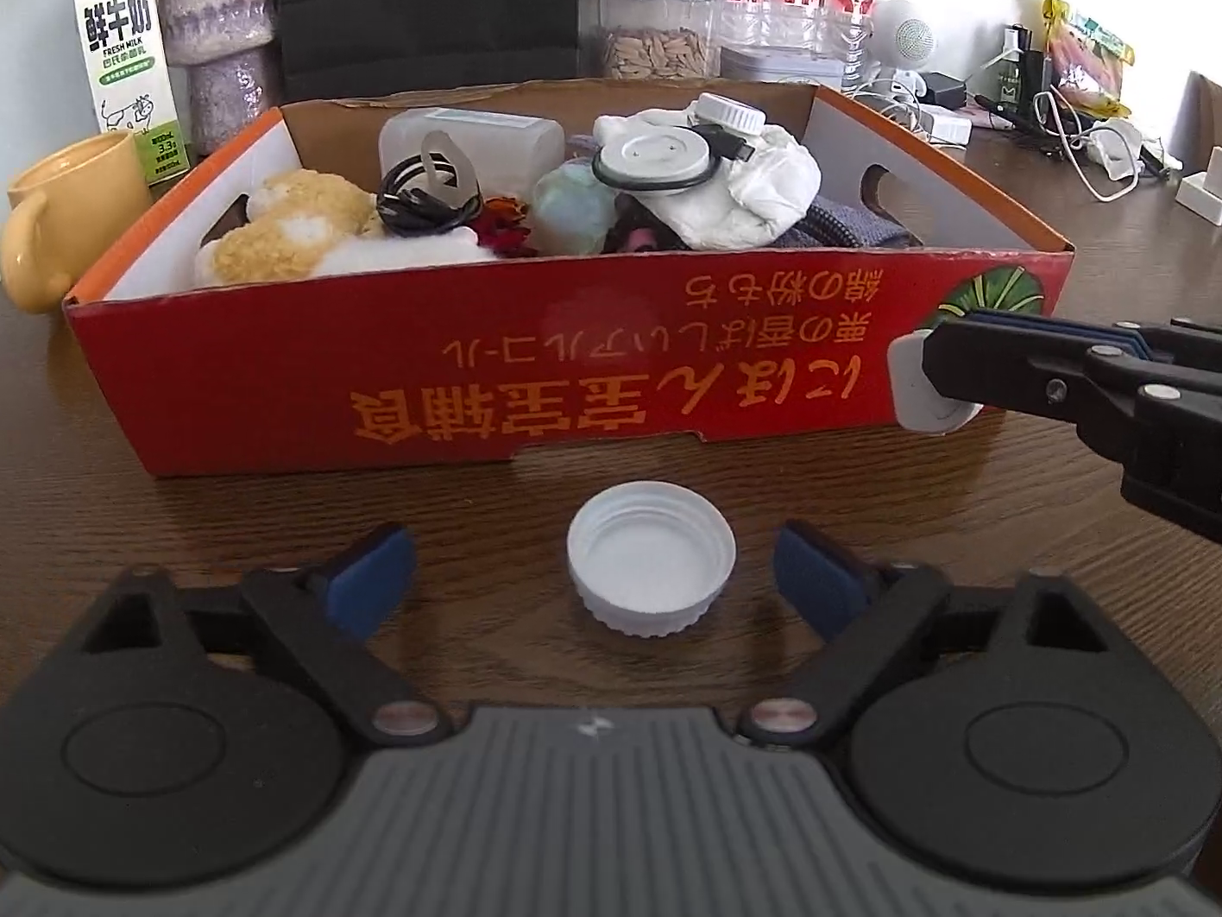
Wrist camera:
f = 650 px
In reality, the white bottle cap @ 651,583 is 4 centimeters wide.
In this photo, of the yellow mug @ 58,227 and the brown table @ 170,529, the one closer to the camera is the brown table.
In this photo, of the red cardboard box @ 515,382 and the milk carton @ 127,54, the more distant one is the milk carton.
